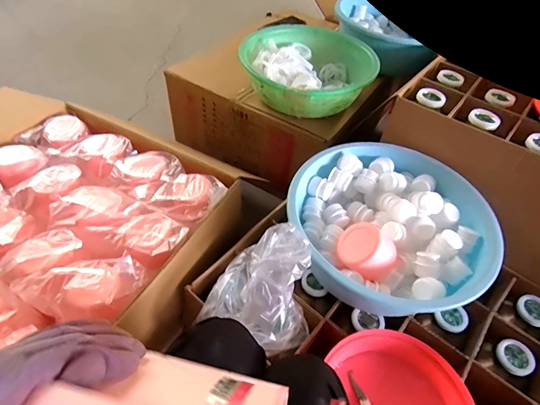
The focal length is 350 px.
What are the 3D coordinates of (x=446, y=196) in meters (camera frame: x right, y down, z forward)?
(0.352, -0.011, 0.704)

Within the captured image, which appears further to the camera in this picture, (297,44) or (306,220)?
(297,44)

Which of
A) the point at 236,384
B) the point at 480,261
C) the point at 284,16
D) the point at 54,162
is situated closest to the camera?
the point at 236,384

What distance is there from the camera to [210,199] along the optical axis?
27.44 inches

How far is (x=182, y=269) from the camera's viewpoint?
643 mm

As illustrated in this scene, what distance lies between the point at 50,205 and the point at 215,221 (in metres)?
0.31

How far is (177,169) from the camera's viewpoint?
0.76 meters

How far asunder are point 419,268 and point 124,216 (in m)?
0.54

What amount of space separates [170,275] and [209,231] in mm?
115

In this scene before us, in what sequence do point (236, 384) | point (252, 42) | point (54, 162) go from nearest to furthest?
point (236, 384) → point (54, 162) → point (252, 42)

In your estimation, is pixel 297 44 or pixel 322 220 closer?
pixel 322 220

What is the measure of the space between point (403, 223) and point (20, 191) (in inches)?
28.97

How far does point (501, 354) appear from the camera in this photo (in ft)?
2.02

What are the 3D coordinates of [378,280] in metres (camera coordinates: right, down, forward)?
(0.184, 0.133, 0.600)

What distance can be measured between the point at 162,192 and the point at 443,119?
602 millimetres

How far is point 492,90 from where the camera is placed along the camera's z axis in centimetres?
79.8

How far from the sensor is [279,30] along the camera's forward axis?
3.295ft

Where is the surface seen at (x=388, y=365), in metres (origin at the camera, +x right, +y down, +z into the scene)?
(0.192, 0.266, 0.573)

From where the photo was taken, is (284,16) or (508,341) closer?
(508,341)

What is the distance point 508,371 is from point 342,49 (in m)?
0.88

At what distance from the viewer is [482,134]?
716 millimetres

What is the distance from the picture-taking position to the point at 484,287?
1.770 ft

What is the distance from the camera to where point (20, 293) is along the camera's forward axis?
1.840ft
